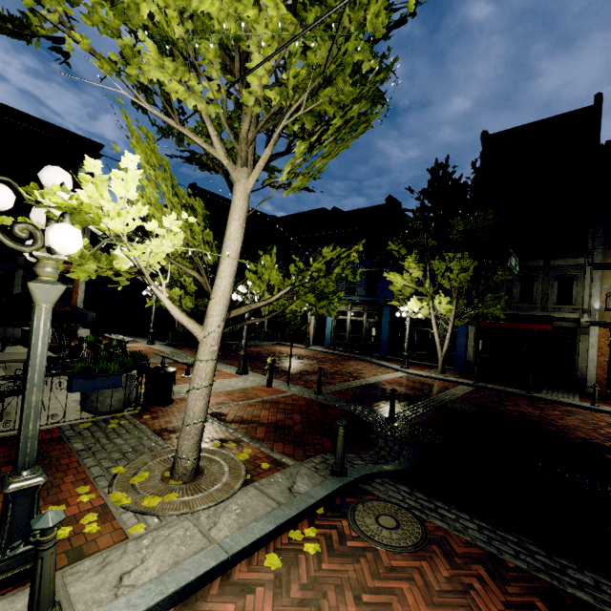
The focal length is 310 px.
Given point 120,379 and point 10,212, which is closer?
point 120,379

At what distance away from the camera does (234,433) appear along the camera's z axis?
20.3 feet

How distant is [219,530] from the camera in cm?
347

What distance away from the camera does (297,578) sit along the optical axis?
3104 mm

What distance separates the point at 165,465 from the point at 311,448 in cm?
256

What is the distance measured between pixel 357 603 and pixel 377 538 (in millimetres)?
943

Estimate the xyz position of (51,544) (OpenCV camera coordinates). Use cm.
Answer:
(-190, 179, 228)

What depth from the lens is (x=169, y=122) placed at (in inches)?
146

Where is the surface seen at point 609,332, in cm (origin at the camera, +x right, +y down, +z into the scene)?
(1439, 129, 1446)

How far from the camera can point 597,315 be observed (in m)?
14.6

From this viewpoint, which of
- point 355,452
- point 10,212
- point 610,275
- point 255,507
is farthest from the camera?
point 10,212

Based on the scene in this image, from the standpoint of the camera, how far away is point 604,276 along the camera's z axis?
14.9 m

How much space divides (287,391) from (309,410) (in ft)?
5.64

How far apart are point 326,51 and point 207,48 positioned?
1.21 m

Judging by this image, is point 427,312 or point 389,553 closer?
point 389,553

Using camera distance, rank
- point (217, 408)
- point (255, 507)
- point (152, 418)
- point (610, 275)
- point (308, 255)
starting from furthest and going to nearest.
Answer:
1. point (308, 255)
2. point (610, 275)
3. point (217, 408)
4. point (152, 418)
5. point (255, 507)

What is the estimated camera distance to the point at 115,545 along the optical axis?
3.14m

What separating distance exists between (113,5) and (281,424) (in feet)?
23.5

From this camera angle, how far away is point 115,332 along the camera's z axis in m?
22.4

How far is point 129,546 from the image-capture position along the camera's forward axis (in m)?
3.14

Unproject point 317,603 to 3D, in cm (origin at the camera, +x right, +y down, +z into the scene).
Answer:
(11, 278, 285)

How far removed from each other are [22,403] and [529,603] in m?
5.21

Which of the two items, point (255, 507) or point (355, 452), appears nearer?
point (255, 507)
